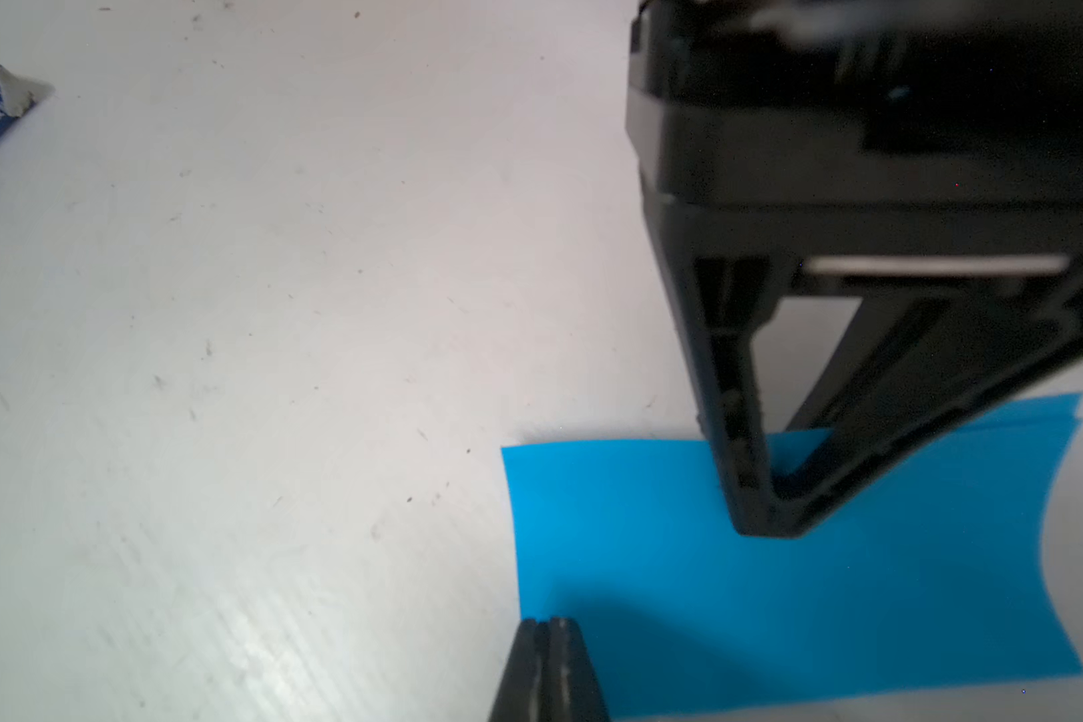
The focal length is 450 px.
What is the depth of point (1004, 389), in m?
0.072
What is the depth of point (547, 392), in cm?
12.8
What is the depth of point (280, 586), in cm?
11.5
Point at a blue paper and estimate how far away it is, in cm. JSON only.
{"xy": [902, 599], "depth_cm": 10.5}
